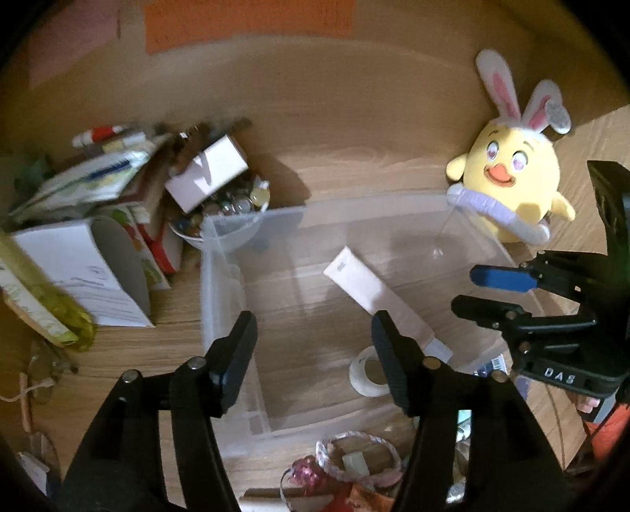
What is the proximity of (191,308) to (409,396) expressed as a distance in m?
0.209

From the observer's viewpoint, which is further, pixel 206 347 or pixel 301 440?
pixel 301 440

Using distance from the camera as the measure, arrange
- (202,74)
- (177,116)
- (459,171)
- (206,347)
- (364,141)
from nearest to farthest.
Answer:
(206,347) < (202,74) < (177,116) < (364,141) < (459,171)

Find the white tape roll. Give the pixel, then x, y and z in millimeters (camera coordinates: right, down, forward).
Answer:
(367, 372), at (39, 86, 160)

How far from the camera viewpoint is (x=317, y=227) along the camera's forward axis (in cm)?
21.2

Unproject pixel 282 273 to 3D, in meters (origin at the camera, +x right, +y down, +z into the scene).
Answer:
(-0.032, 0.019, 0.240)

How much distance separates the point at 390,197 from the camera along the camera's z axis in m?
0.211

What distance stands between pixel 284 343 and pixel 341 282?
0.079m

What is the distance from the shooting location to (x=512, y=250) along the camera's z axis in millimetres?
288

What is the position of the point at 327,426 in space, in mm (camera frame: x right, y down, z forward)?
(10, 131, 152)

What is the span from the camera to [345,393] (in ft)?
0.556

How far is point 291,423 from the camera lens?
0.496 feet

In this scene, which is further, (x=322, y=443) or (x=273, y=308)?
(x=273, y=308)

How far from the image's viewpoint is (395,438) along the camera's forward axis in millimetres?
144

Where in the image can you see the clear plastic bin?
(220, 252)

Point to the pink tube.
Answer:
(373, 294)

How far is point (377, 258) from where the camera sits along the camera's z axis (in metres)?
0.259

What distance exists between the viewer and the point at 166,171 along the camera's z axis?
0.610ft

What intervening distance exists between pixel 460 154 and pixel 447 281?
0.741 feet

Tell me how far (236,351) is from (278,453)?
122 mm
